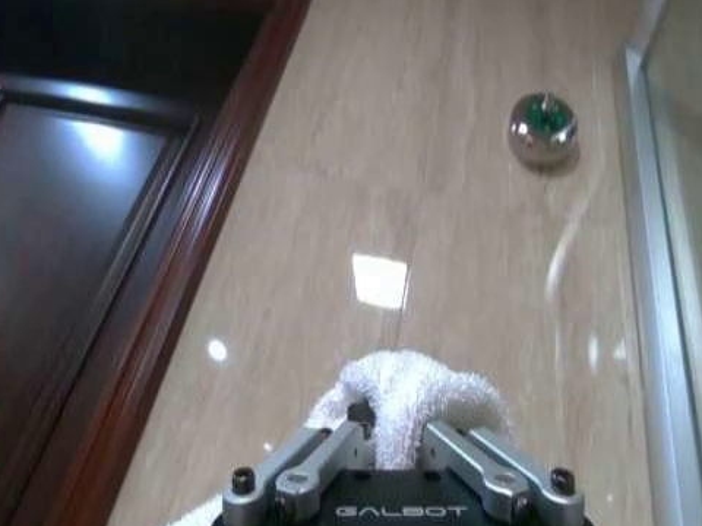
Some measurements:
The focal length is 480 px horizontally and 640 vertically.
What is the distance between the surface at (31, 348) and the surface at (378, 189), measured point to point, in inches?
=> 20.1
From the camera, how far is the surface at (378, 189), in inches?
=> 24.7
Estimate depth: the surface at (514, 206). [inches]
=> 23.5
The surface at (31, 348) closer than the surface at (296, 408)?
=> no
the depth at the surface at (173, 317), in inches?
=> 21.5
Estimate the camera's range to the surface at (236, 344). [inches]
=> 21.2
